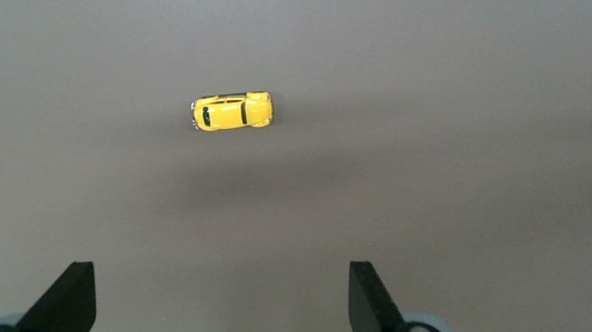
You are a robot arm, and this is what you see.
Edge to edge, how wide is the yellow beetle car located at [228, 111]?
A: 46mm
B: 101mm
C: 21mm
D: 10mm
A
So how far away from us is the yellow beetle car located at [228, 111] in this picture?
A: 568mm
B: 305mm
A
